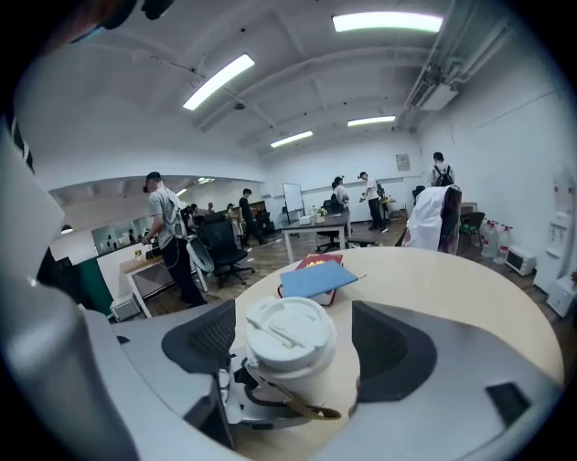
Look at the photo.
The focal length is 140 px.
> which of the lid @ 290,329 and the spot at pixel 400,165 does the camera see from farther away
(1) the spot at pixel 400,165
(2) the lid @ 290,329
(1) the spot at pixel 400,165
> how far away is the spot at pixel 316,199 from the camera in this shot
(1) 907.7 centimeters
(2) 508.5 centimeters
(2) 508.5 centimeters
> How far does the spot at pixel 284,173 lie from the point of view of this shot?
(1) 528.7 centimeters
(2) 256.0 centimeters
(1) 528.7 centimeters
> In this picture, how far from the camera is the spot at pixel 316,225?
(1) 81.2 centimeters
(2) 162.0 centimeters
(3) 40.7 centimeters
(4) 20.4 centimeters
(2) 162.0 centimeters
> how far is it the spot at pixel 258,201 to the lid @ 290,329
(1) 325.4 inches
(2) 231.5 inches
(2) 231.5 inches
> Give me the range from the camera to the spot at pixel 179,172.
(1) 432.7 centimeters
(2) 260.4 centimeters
(2) 260.4 centimeters
